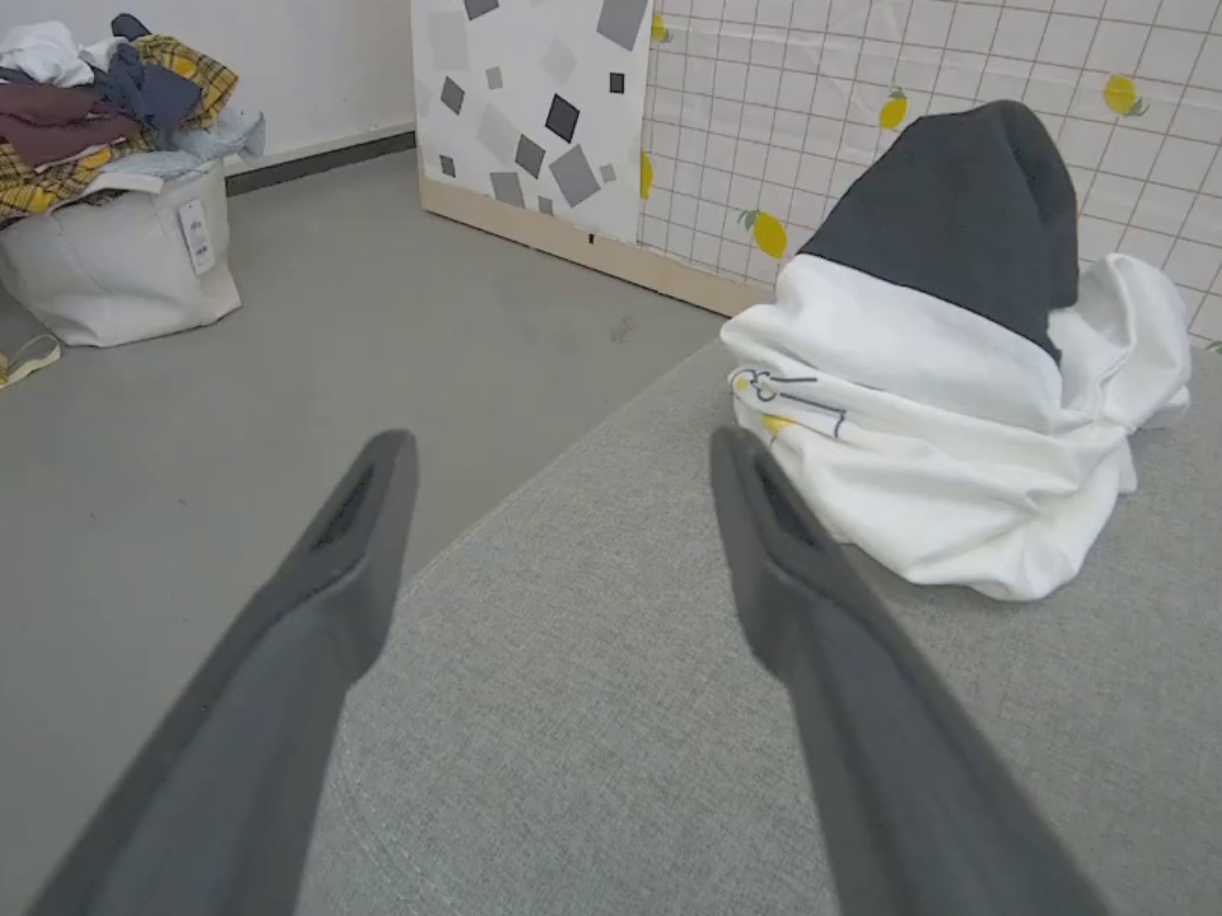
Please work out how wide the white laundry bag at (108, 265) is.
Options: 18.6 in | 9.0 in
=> 9.0 in
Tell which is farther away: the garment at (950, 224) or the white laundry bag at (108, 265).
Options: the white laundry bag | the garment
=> the white laundry bag
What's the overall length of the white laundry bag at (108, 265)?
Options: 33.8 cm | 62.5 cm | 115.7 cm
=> 33.8 cm
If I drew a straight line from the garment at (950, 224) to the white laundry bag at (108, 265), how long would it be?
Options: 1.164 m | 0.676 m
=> 1.164 m
